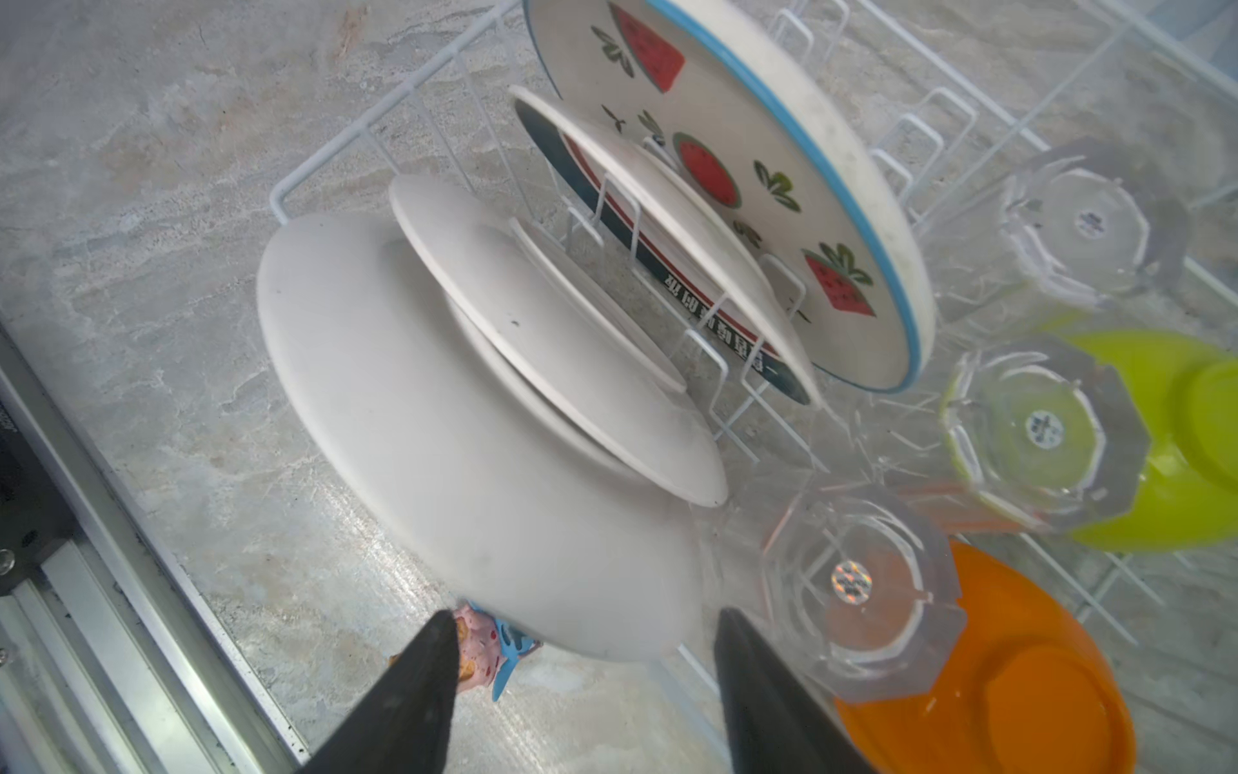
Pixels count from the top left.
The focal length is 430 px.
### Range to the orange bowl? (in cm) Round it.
17

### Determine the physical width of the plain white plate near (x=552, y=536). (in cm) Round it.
4

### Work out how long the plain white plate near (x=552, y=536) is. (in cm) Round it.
15

